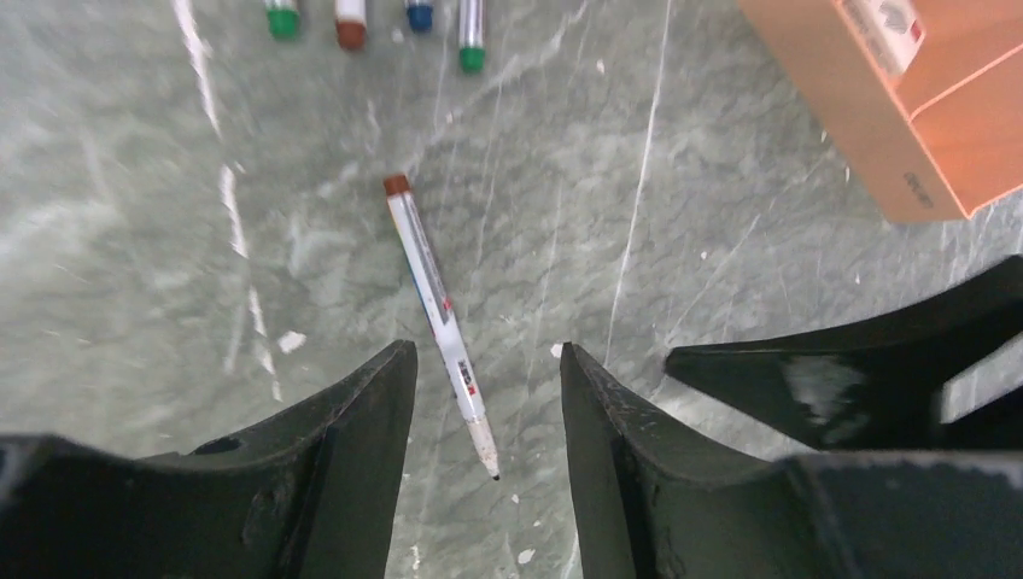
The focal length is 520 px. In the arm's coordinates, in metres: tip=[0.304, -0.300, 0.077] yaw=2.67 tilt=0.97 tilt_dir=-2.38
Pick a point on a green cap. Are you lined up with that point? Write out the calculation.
Green cap: at (471, 54)
Spot straight below the gripper: (426, 336)
Offset right in the image ≈ 0.014 m
Offset up in the image ≈ 0.111 m
Image right, in the arm's axes = (cos(yaw), sin(yaw)) = (cos(2.67), sin(2.67)) = (-0.891, 0.454)
Image up, in the arm's axes = (-sin(yaw), cos(yaw)) = (-0.454, -0.891)
Move = offset right × image right + offset up × image up = 0.014 × (-0.891, 0.454) + 0.111 × (-0.454, -0.891) = (-0.063, -0.093) m
Target = tip + move = (0.304, -0.300) + (-0.063, -0.093) = (0.241, -0.393) m
Distance to move = √((-0.063)² + (-0.093)²) = 0.112 m
Lined up (within 0.02 m)? 0.112 ≥ 0.02, so no
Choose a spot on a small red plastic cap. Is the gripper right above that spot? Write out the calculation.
Small red plastic cap: at (350, 29)
Spot straight below the gripper: (426, 336)
Offset right in the image ≈ -0.032 m
Offset up in the image ≈ 0.112 m
Image right, in the arm's axes = (cos(yaw), sin(yaw)) = (cos(2.67), sin(2.67)) = (-0.891, 0.454)
Image up, in the arm's axes = (-sin(yaw), cos(yaw)) = (-0.454, -0.891)
Move = offset right × image right + offset up × image up = -0.032 × (-0.891, 0.454) + 0.112 × (-0.454, -0.891) = (-0.022, -0.114) m
Target = tip + move = (0.304, -0.300) + (-0.022, -0.114) = (0.282, -0.414) m
Distance to move = √((-0.022)² + (-0.114)²) = 0.116 m
Lined up (within 0.02 m)? 0.116 ≥ 0.02, so no
